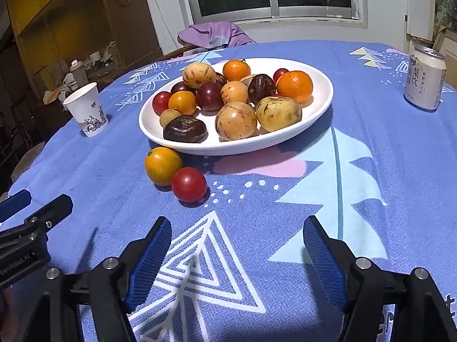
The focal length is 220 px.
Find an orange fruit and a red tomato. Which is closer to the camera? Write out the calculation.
Orange fruit: pixel (295, 83), depth ≈ 24.3 cm
Red tomato: pixel (188, 183), depth ≈ 17.8 cm
Depths: 17.8 < 24.3
Answer: red tomato
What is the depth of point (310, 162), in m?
0.204
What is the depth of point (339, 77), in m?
0.337
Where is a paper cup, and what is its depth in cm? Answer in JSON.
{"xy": [85, 106], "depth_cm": 30.0}
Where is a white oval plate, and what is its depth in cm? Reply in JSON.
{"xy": [214, 146], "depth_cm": 18.5}
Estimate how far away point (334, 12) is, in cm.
107.5
